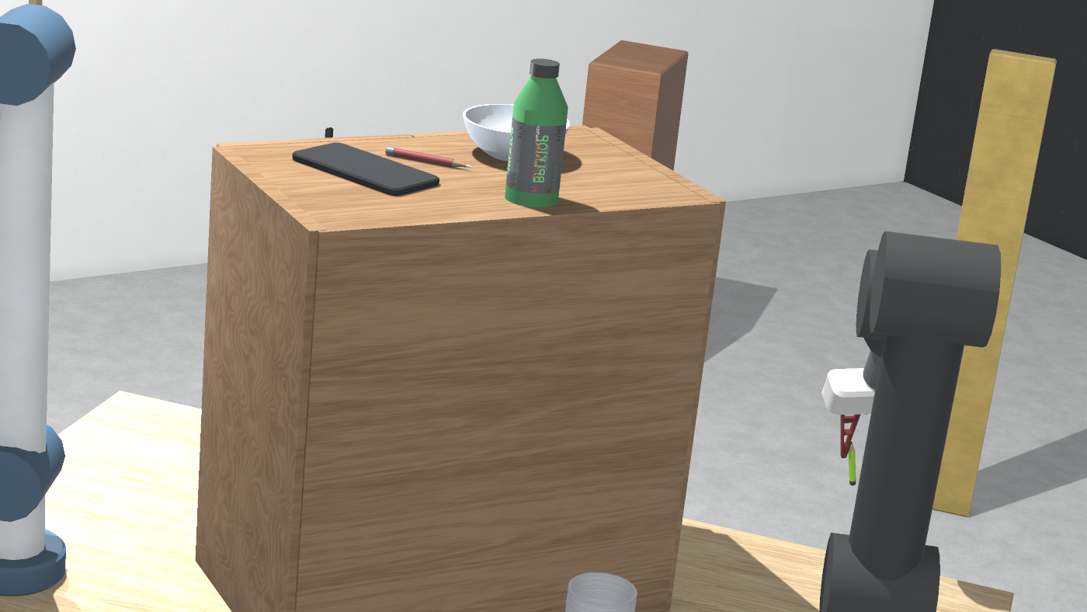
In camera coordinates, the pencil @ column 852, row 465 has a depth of 2.60 metres.
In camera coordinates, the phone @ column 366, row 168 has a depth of 2.13 metres.
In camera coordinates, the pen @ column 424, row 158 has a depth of 2.19 metres.
